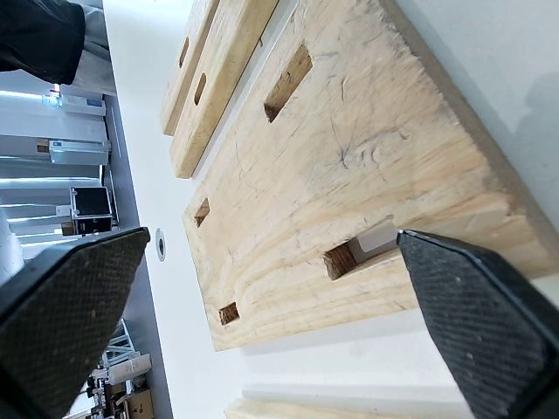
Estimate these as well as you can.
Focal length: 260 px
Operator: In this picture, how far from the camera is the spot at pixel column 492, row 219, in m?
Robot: 0.081
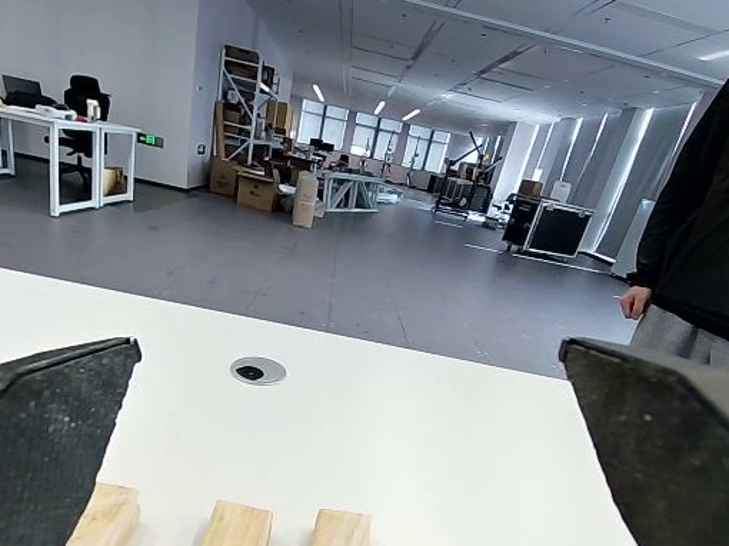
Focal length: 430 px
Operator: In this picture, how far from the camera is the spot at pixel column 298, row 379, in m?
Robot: 0.440
